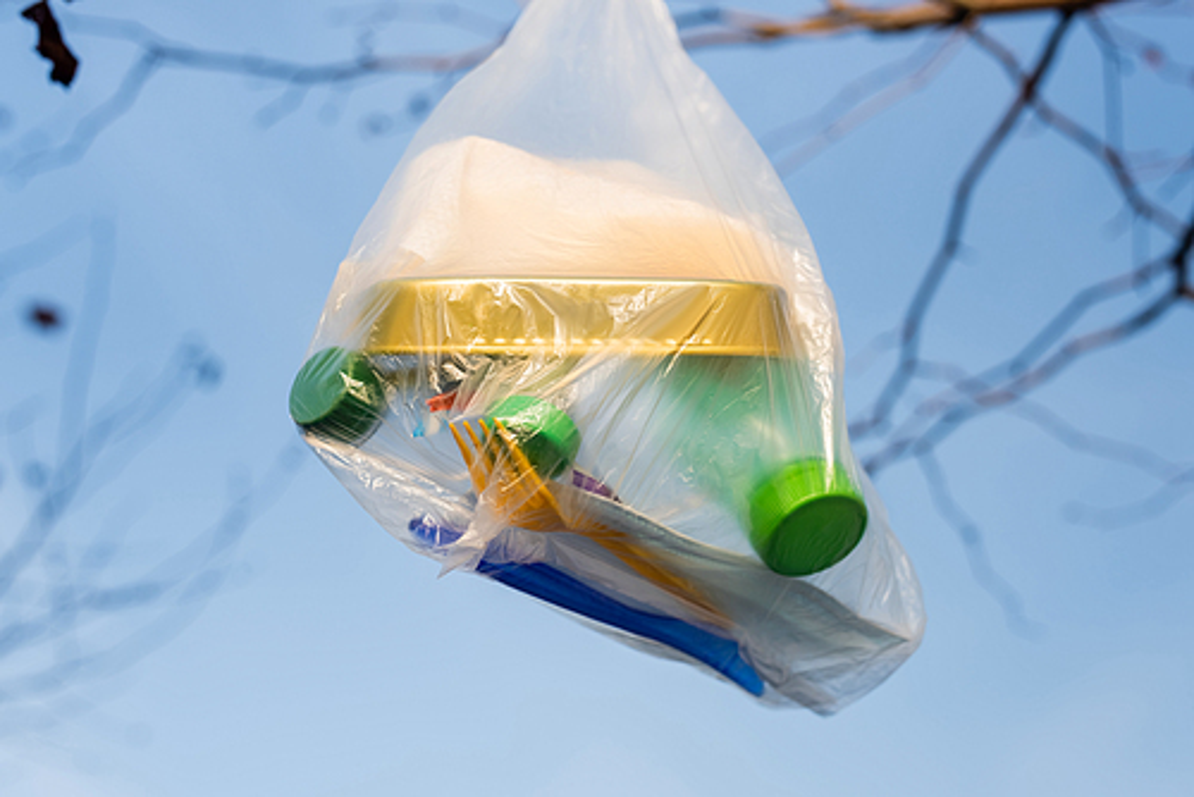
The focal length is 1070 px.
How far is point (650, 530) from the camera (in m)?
0.339
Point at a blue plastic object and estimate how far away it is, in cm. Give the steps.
Pixel: (607, 609)
Edges: (411, 526), (762, 683)
Apparent size = sqrt((762 - 411)^2 + (683 - 526)^2) = 385 px
True size: about 14.1 cm
Depth = focal length * true size / apparent size = 1070 * 14.1 / 385 = 39.2 cm
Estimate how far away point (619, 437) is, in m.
0.344
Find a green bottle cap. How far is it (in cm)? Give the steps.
Pixel: (805, 519)
Edges: (758, 552), (853, 485)
Apparent size = sqrt((853 - 758)^2 + (552 - 485)^2) = 116 px
True size: about 3.6 cm
Depth = focal length * true size / apparent size = 1070 * 3.6 / 116 = 33.2 cm
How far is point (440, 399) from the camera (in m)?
0.350
